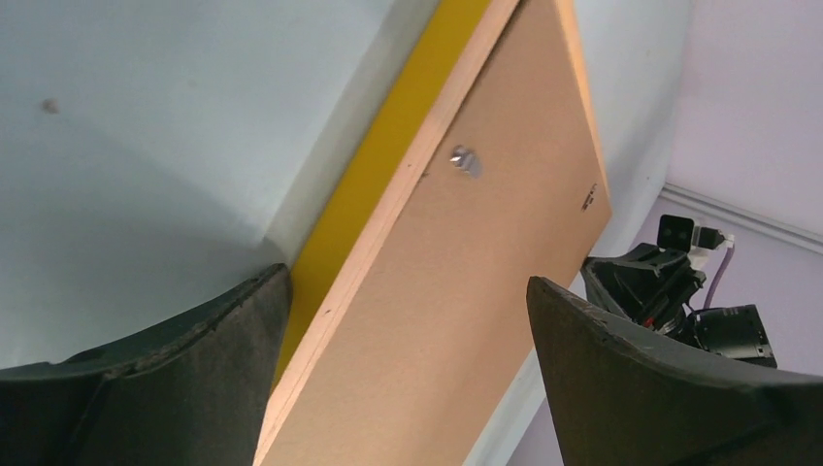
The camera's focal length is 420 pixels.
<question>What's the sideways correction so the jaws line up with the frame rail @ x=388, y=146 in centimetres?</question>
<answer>0.7 centimetres left</answer>
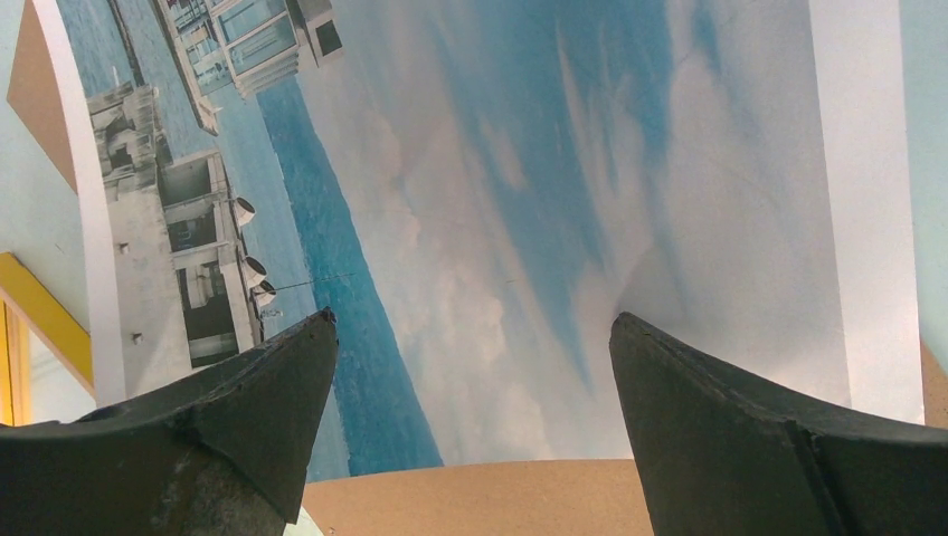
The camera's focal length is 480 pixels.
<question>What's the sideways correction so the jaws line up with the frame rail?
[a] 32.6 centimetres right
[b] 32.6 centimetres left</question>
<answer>b</answer>
